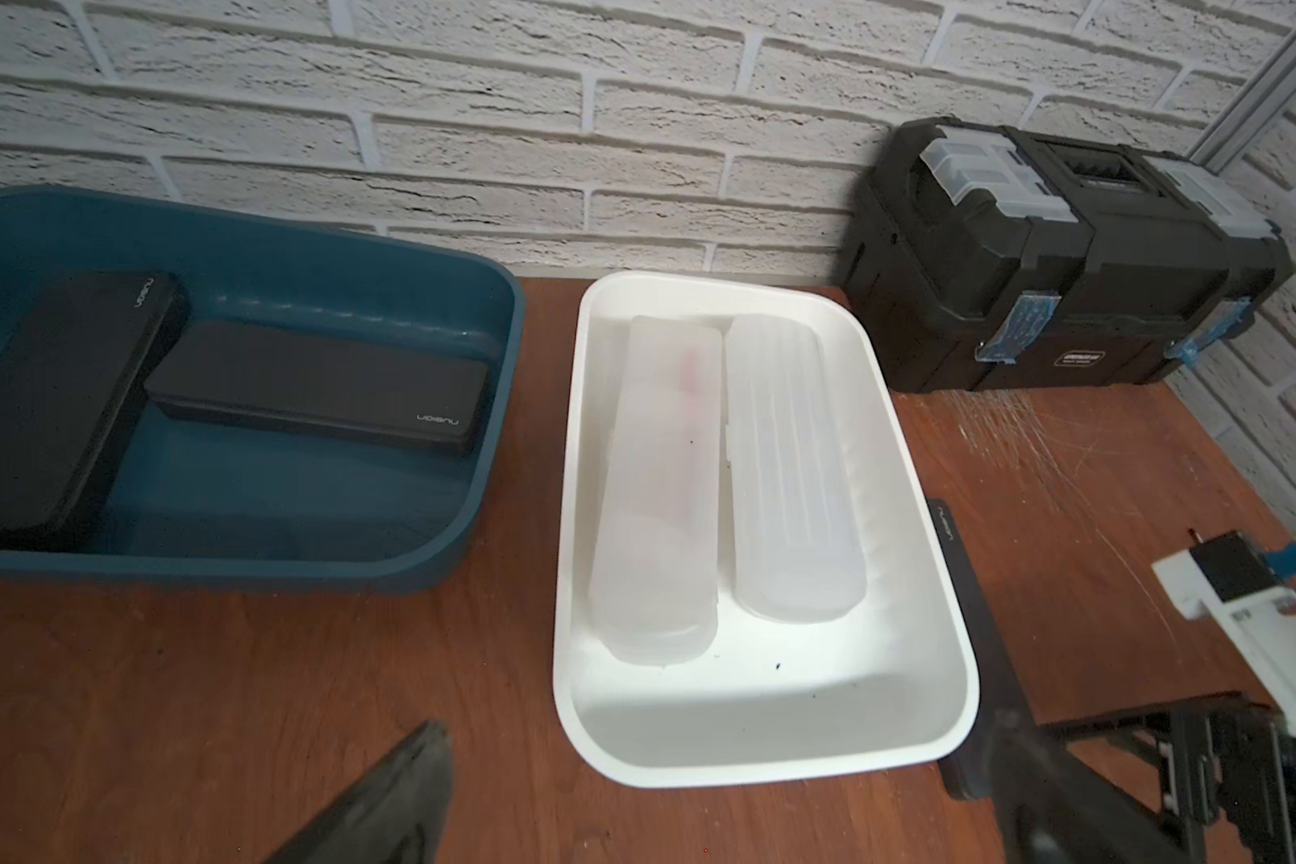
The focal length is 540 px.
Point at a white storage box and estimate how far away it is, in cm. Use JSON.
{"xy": [766, 763], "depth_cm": 27.2}
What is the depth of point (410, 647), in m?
0.335
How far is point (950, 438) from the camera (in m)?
0.529
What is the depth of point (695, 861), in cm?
30.6
